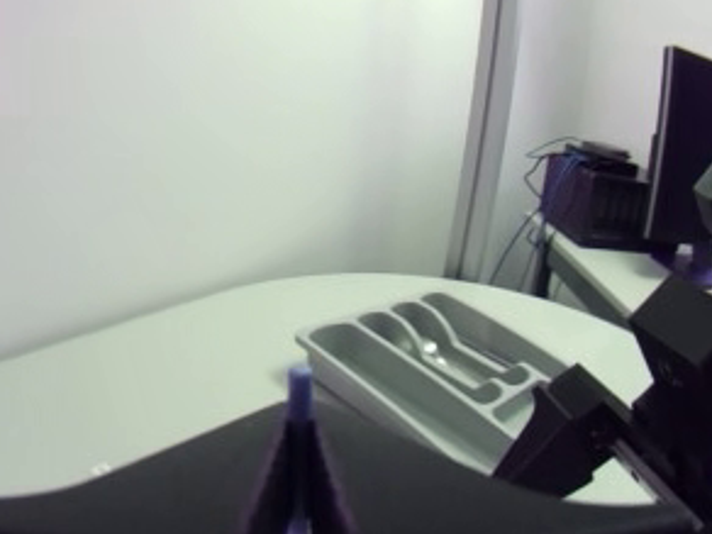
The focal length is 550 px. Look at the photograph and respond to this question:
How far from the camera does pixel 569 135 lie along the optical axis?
6.602 feet

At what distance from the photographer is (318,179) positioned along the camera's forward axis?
1.013 m

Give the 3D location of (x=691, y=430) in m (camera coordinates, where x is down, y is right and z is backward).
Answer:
(0.059, 0.126, -0.172)

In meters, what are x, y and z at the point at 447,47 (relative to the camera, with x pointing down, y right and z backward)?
(-0.505, 0.219, -1.198)

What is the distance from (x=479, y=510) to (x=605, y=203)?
1422mm

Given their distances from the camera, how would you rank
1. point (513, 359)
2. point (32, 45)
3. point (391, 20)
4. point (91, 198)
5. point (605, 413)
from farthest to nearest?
point (391, 20) → point (513, 359) → point (91, 198) → point (32, 45) → point (605, 413)

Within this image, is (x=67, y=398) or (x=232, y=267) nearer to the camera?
(x=67, y=398)

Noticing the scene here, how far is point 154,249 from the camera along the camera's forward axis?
787 mm

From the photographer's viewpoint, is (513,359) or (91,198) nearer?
(91,198)

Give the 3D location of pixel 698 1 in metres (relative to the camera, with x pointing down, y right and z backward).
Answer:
(-1.006, 1.335, -1.641)

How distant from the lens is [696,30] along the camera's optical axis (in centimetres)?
168.4

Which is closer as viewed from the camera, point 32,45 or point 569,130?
point 32,45

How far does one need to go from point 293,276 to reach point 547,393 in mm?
834

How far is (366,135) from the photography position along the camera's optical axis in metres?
1.077

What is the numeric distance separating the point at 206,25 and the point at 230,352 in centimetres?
46.9

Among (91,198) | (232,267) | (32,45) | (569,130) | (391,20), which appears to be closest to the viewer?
(32,45)

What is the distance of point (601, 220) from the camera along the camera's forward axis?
133.1 centimetres

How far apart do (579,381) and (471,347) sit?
1.852ft

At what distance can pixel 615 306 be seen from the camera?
3.494ft

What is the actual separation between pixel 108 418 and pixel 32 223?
273 mm

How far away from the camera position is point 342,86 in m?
0.982

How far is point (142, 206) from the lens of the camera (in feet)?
2.453

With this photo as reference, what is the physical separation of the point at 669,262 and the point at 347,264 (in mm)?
885
